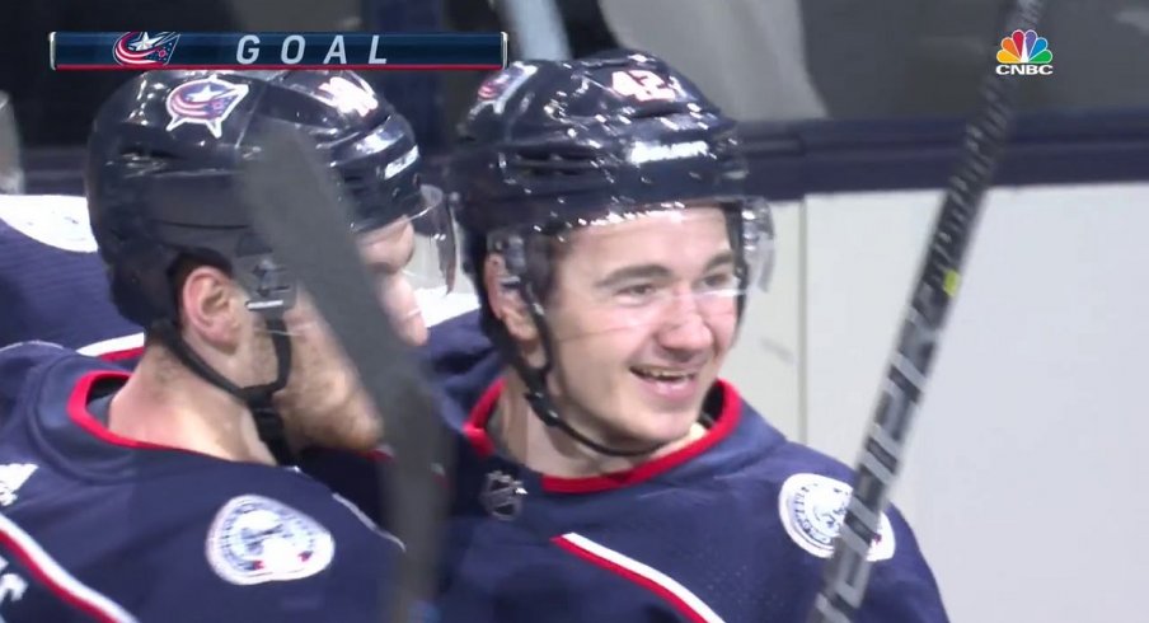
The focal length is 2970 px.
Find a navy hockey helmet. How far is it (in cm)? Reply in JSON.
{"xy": [591, 173], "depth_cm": 244.0}
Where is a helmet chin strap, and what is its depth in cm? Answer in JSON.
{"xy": [251, 392], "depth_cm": 247.0}
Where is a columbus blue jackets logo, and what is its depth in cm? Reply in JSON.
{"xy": [266, 542], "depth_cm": 234.0}
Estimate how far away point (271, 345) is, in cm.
246.3
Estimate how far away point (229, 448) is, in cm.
248.8
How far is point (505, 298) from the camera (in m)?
2.533
